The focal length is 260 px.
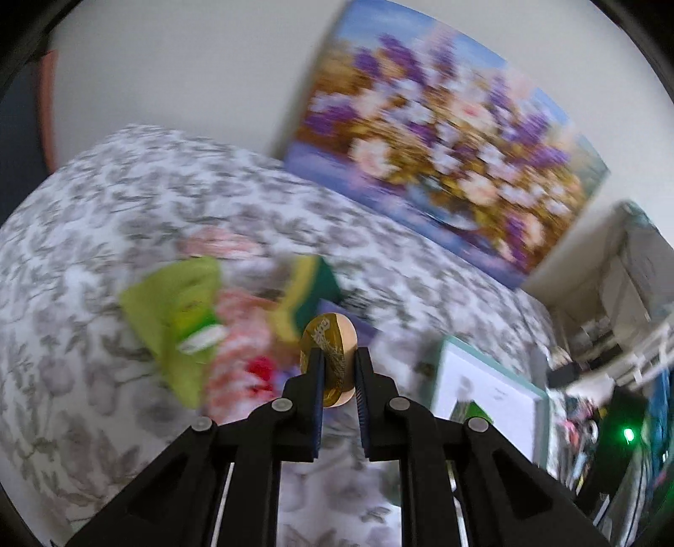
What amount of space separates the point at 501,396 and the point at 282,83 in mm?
684

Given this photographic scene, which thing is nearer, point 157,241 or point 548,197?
point 157,241

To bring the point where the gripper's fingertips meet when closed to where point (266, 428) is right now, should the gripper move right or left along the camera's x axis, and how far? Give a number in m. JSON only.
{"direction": "left", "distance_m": 0.020}

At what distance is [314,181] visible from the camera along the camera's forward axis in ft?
1.524

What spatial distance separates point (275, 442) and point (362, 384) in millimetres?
40

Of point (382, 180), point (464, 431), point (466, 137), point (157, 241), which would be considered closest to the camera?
point (464, 431)

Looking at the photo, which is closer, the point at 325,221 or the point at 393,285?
the point at 393,285

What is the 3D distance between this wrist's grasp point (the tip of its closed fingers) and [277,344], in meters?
0.118

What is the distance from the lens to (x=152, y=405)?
0.184 m

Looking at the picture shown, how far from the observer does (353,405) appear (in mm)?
260

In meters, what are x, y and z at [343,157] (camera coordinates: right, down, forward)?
(0.014, -0.238, 0.424)

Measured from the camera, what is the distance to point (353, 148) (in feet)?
1.347

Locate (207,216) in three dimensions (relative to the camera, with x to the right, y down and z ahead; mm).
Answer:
(-188, -106, 333)

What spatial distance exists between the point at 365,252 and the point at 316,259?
151 mm

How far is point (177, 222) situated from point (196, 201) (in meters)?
0.054

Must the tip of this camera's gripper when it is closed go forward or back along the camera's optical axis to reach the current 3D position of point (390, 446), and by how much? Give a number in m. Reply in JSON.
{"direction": "back", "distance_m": 0.066}

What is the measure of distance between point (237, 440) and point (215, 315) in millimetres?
171

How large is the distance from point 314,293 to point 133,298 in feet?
0.672

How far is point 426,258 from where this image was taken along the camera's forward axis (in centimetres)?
44.9

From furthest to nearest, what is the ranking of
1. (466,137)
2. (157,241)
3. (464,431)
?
(466,137), (157,241), (464,431)

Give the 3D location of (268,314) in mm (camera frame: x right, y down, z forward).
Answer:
(-67, 25, 249)

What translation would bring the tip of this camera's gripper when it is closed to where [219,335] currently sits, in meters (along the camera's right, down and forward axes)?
(-0.105, 0.007, 0.084)

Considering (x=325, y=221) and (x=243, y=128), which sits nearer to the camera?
(x=325, y=221)

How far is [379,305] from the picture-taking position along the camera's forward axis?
1.148 feet

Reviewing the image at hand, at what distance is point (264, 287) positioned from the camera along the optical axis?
30.4cm

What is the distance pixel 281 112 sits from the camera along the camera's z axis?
42.5cm

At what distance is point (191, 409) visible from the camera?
19.8 cm
